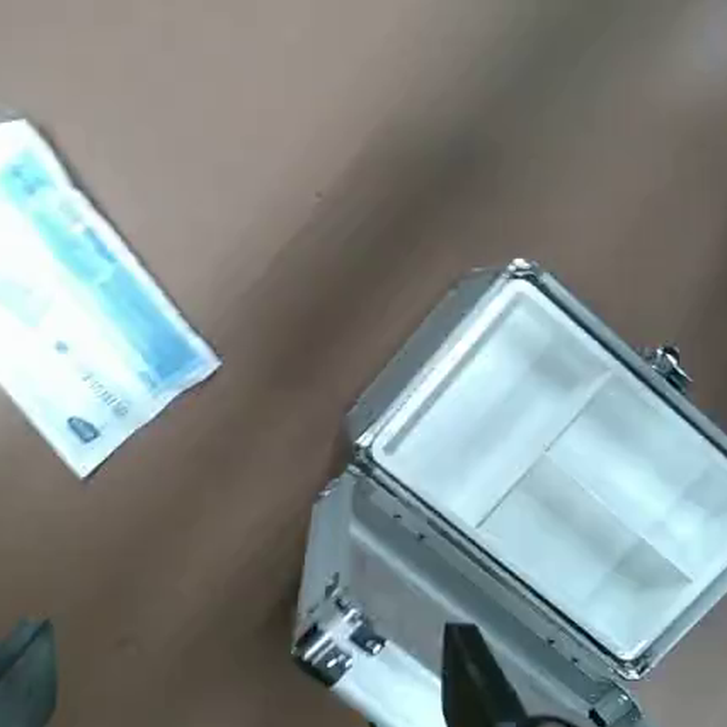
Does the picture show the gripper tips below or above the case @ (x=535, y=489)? below
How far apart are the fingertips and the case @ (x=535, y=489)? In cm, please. 34.7 cm
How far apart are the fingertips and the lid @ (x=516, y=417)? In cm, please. 33.8 cm
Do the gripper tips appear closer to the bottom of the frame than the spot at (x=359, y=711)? no
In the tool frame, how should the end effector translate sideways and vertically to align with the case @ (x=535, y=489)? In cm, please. right 17.4 cm, down 3.6 cm
